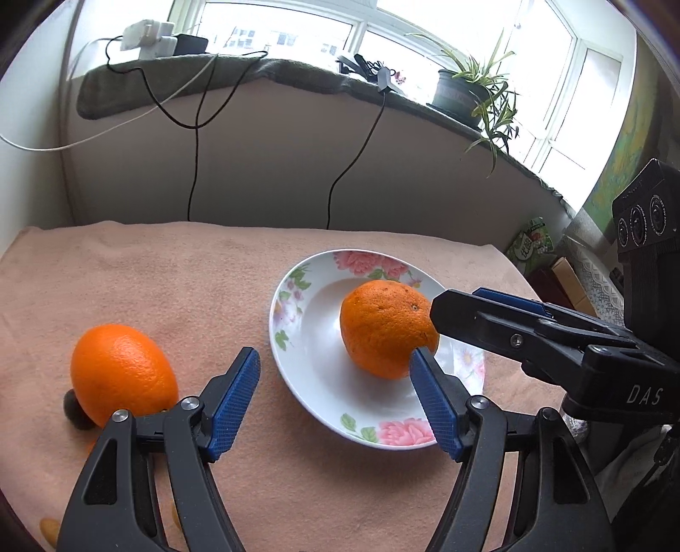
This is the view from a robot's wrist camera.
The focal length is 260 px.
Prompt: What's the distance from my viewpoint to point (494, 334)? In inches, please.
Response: 3.2 in.

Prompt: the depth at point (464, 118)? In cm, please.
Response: 42.7 cm.

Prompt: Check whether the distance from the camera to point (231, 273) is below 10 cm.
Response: No.

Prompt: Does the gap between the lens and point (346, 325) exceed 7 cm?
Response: Yes.

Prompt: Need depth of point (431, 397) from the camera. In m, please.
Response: 0.086 m.

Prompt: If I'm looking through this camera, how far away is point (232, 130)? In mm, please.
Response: 304 mm.

